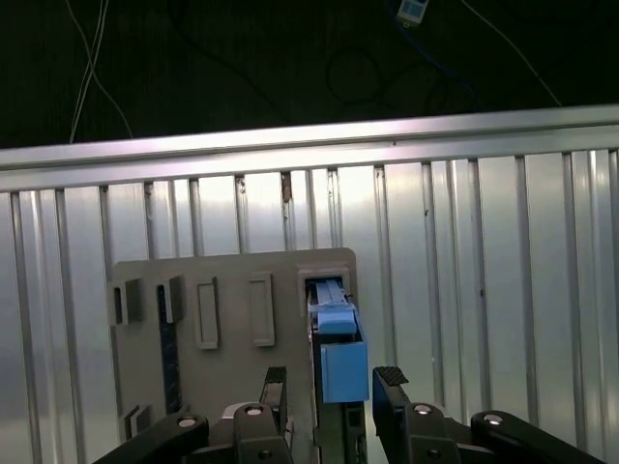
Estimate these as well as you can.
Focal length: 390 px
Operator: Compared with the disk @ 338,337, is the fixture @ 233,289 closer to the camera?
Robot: No
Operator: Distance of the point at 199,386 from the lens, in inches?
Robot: The point at 199,386 sits about 12.7 inches away.
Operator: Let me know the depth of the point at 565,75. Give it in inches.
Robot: Estimated at 44.6 inches.
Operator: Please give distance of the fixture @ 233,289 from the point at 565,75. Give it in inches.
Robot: Roughly 50.2 inches in a straight line.
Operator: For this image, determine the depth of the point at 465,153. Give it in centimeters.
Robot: Its depth is about 32.2 centimeters.
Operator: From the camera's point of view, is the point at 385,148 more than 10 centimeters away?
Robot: Yes
